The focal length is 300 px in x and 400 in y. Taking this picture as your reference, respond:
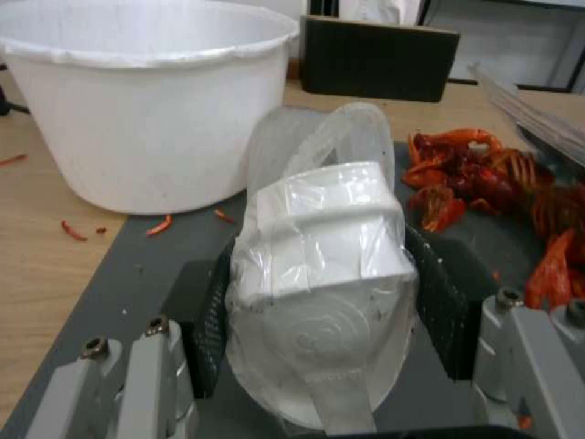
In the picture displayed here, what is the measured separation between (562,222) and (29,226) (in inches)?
15.10

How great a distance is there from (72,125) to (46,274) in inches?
2.74

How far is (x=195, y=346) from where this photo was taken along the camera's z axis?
8.5cm

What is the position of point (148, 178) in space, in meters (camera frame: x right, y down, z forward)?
(-0.094, -0.022, 0.194)

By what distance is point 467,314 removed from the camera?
0.083m

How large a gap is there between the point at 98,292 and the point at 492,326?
0.190 meters

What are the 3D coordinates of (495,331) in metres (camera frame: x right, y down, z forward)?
(0.053, 0.021, 0.077)

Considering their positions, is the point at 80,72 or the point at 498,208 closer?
the point at 80,72

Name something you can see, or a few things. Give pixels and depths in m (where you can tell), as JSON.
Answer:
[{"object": "white bowl", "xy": [147, 122], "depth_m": 0.170}, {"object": "small clear lidded cup", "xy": [322, 245]}]

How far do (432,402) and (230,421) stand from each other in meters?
0.096

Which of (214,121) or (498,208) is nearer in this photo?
(214,121)

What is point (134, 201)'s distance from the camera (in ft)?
0.672

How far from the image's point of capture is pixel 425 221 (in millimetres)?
225

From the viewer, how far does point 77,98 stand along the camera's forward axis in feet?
0.523

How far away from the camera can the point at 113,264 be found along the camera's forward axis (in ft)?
0.609

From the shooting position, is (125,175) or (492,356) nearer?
(492,356)

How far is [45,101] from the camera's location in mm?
167

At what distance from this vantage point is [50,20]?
0.242 meters
